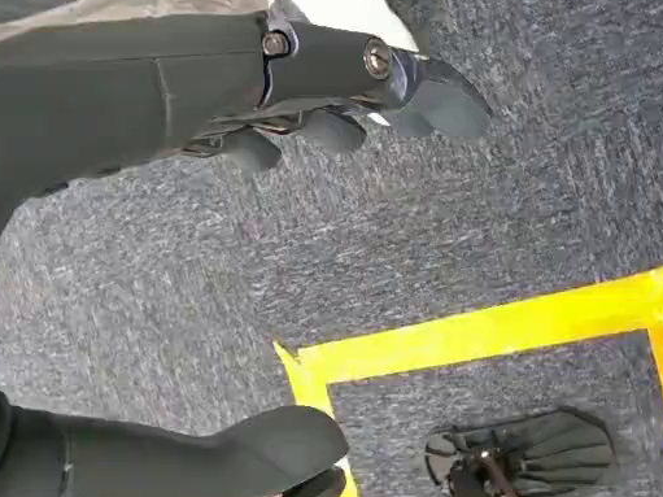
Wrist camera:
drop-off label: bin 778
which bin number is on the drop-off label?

bin 778

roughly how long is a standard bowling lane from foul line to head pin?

about 18 metres (60 feet)

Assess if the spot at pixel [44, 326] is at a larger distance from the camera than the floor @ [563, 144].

yep

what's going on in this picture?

a dark robotic hand is reaching over a grey carpet, with yellow tape marking out an area that has a dark, folded-looking item in it.

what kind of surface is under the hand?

grey speckled carpet

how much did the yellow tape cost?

i can't tell the price of the tape from a photo.

